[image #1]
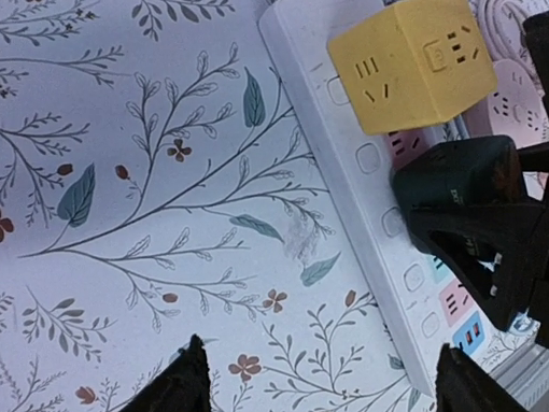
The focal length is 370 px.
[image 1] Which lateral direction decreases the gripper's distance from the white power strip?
Right
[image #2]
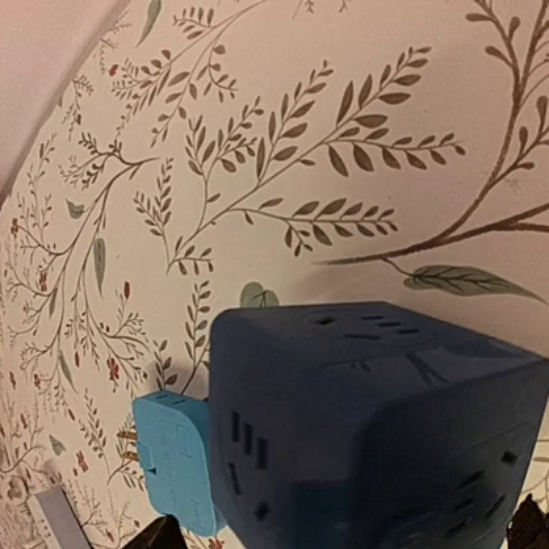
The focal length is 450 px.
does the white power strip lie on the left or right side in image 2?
Left
